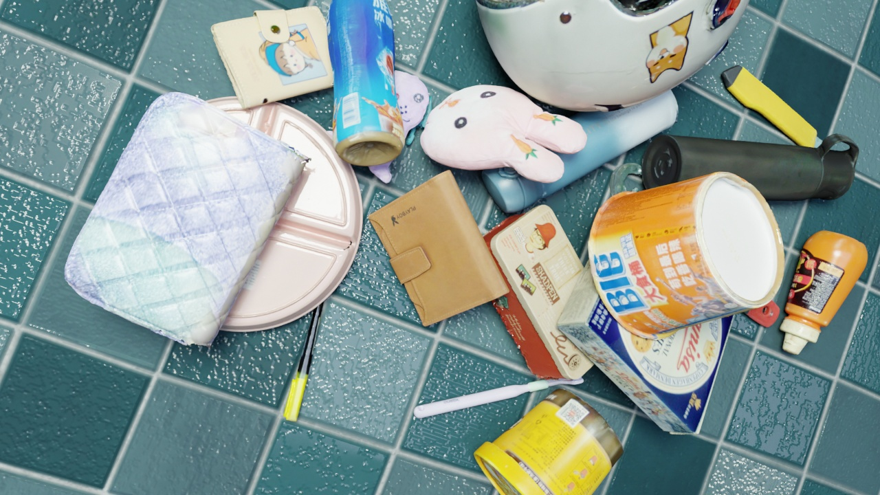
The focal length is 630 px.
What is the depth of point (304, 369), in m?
0.62
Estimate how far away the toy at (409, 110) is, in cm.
63.5
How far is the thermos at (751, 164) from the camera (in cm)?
70.4
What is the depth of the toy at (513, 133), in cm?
61.5
